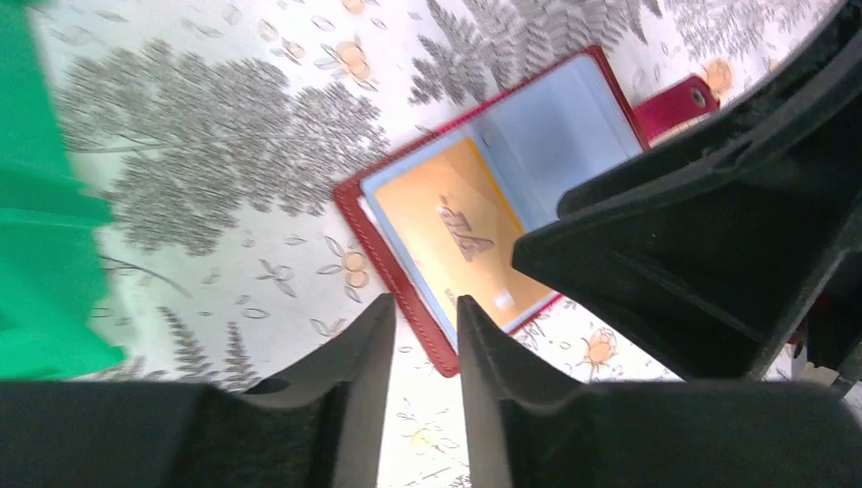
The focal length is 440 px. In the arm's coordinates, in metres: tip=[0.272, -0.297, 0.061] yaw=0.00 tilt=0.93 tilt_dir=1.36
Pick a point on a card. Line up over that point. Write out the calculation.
Card: at (447, 239)
Going straight down, the gripper lands at: (394, 292)
Offset right in the image ≈ 0.022 m
Offset up in the image ≈ 0.024 m
Image right, in the arm's axes = (cos(yaw), sin(yaw)) = (cos(0.00), sin(0.00)) = (1.000, 0.000)
Image up, in the arm's axes = (-sin(yaw), cos(yaw)) = (0.000, 1.000)
Move = offset right × image right + offset up × image up = 0.022 × (1.000, 0.000) + 0.024 × (0.000, 1.000) = (0.022, 0.024) m
Goal = tip + move = (0.272, -0.297) + (0.022, 0.024) = (0.294, -0.273) m
Length of the move = √(0.022² + 0.024²) = 0.033 m
Lined up before moving (within 0.02 m)? 0.033 ≥ 0.02, so no
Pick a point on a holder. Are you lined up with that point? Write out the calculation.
Holder: at (391, 249)
Going straight down, the gripper lands at: (394, 292)
Offset right in the image ≈ -0.003 m
Offset up in the image ≈ 0.020 m
Image right, in the arm's axes = (cos(yaw), sin(yaw)) = (cos(0.00), sin(0.00)) = (1.000, 0.000)
Image up, in the arm's axes = (-sin(yaw), cos(yaw)) = (0.000, 1.000)
Move = offset right × image right + offset up × image up = -0.003 × (1.000, 0.000) + 0.020 × (0.000, 1.000) = (-0.003, 0.020) m
Goal = tip + move = (0.272, -0.297) + (-0.003, 0.020) = (0.269, -0.277) m
Length of the move = √((-0.003)² + 0.020²) = 0.02022 m
Lined up (within 0.02 m)? 0.02022 ≥ 0.02, so no
